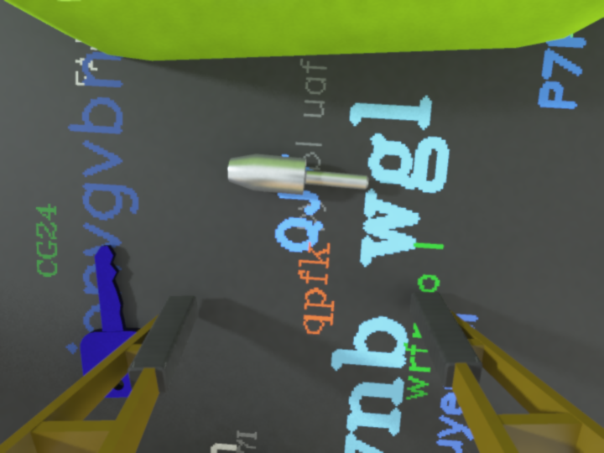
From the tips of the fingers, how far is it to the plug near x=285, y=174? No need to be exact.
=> 39 mm
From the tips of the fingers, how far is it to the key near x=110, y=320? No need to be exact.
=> 60 mm
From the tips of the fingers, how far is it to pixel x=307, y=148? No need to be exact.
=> 46 mm
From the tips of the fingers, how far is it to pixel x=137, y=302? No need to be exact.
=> 53 mm
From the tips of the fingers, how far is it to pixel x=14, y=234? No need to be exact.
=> 92 mm
